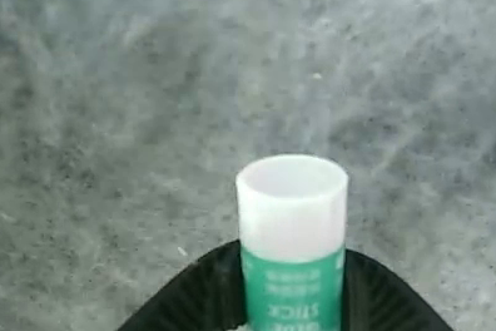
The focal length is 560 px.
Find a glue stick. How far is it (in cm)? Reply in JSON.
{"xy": [291, 196], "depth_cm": 10.9}
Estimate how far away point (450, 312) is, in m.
0.16
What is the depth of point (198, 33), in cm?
13.6
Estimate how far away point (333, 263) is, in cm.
11.7
